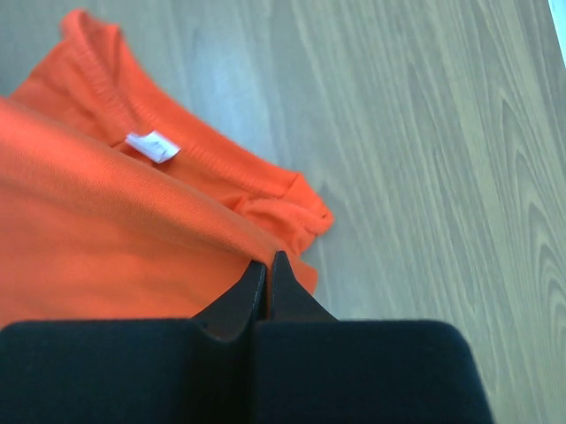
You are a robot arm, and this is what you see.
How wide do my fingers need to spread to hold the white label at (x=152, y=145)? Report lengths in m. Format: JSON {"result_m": 0.019}
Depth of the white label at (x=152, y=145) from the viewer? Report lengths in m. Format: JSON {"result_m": 0.246}
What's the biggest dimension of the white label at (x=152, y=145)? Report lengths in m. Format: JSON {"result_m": 0.029}
